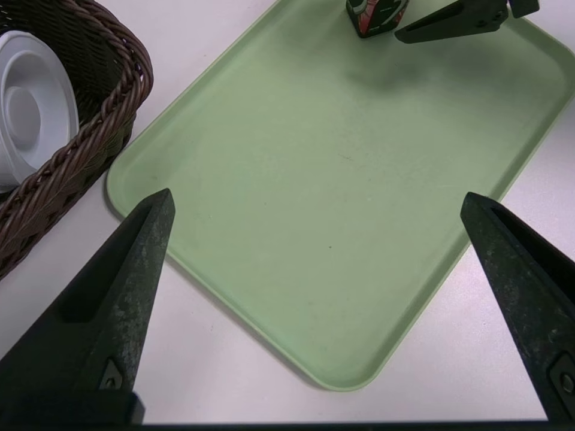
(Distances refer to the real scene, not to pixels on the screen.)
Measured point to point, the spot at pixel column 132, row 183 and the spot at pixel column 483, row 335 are 31.5 cm apart.
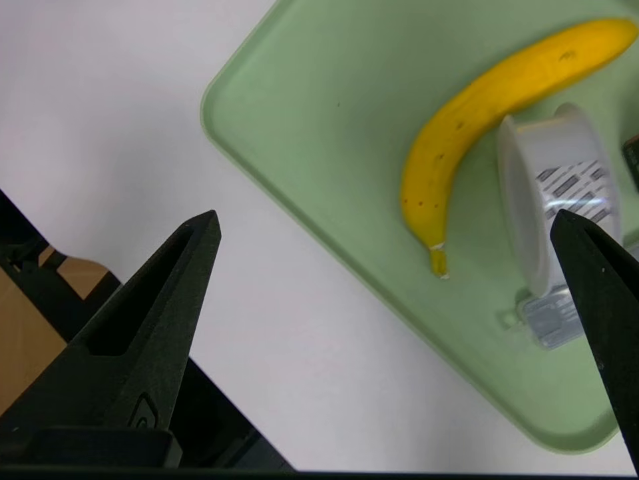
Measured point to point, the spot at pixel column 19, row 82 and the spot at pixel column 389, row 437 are 44.3 cm apart.
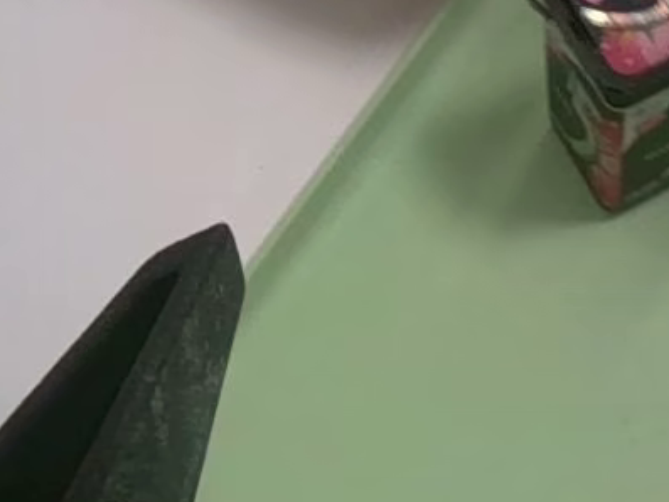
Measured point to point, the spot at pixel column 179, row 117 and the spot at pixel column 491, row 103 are 10.2 cm apart.
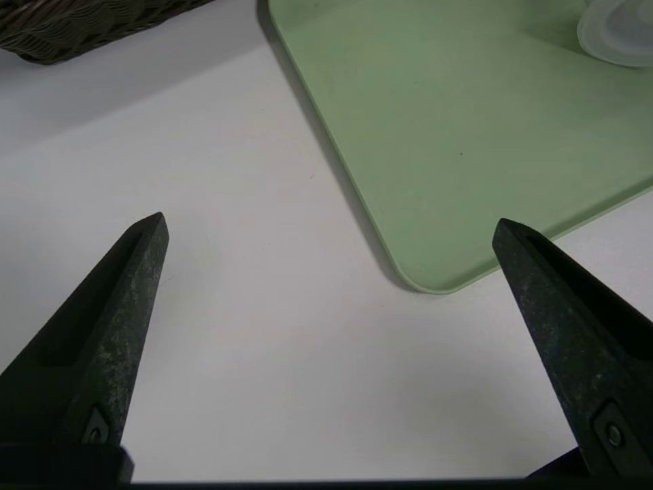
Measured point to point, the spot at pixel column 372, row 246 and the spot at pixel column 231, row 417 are 15.3 cm apart.
